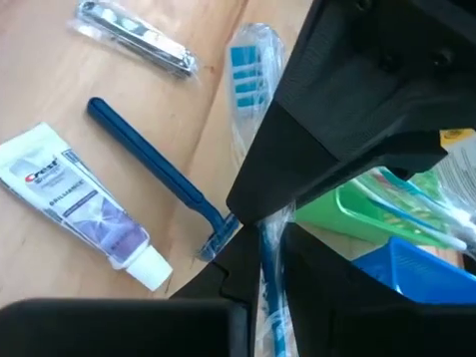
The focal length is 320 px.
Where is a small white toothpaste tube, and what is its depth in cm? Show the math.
Location: (34, 164)
Opposite edges: (8, 142), (172, 269)
Span in the image = sqrt((172 - 8)^2 + (269 - 142)^2) = 207 px
Actual span ≈ 10.1 cm
Depth = focal length * actual span / span in the image = 320 * 10.1 / 207 = 15.6 cm
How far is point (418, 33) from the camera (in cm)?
7.7
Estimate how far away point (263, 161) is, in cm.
9.8
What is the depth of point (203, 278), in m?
0.066
